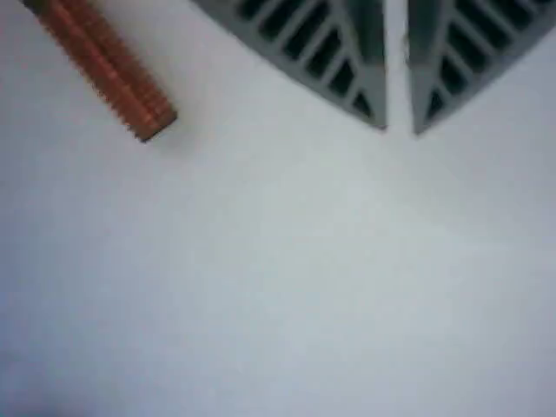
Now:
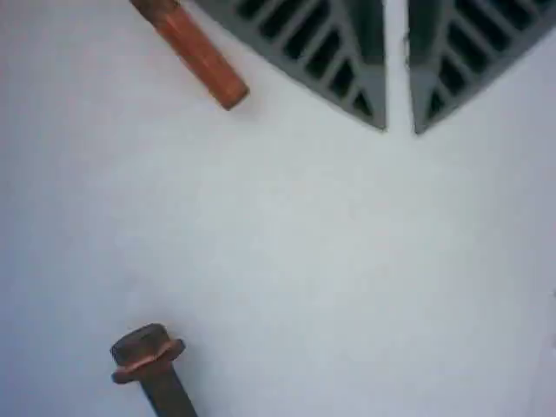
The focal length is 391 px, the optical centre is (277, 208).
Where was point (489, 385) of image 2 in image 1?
out of view
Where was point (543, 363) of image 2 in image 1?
out of view
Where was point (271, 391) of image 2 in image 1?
out of view
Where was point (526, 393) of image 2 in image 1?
out of view
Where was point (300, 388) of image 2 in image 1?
out of view
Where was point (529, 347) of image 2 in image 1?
out of view
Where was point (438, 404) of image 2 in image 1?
out of view
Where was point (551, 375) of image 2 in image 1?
out of view
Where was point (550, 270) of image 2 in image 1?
out of view
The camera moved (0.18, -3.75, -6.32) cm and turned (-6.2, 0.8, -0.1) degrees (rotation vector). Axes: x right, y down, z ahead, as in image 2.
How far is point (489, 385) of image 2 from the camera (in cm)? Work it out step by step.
Match in image 1: out of view, so can't triangulate
Depth ~ 23.8 cm
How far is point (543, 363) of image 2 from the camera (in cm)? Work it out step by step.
Match in image 1: out of view, so can't triangulate
Depth ~ 24.1 cm
